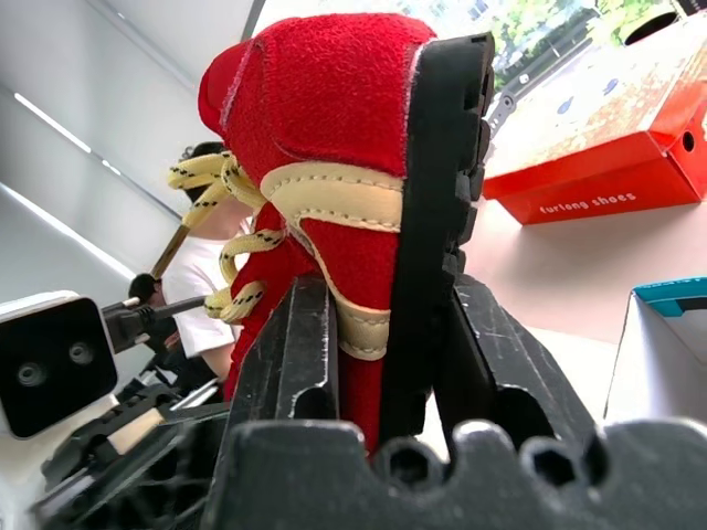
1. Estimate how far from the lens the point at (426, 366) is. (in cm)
8.0
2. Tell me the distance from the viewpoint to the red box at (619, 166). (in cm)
33.0
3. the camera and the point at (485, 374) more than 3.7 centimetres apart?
Yes.
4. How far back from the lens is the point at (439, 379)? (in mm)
81
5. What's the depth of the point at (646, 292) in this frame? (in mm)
211
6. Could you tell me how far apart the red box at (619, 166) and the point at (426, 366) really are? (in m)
0.328
